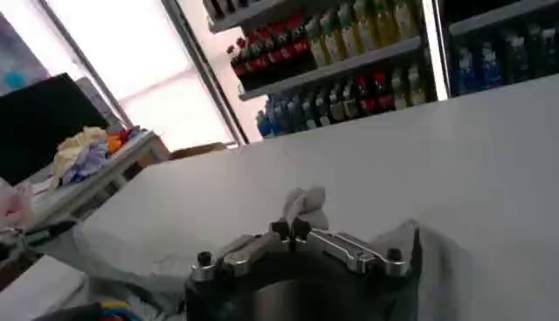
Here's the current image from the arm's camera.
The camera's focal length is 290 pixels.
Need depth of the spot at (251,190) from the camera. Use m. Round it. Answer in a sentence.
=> The spot at (251,190) appears at a camera distance of 0.53 m.
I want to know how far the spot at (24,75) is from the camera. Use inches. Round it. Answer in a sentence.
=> The range from the camera to the spot at (24,75) is 105 in.
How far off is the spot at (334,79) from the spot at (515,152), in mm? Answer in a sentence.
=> The spot at (515,152) and the spot at (334,79) are 1244 mm apart.
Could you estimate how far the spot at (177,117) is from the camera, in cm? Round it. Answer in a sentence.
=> From where the picture was taken, the spot at (177,117) is about 272 cm away.
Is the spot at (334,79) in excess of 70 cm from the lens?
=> yes
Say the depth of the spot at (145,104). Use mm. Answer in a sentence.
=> The distance between the lens and the spot at (145,104) is 2773 mm.
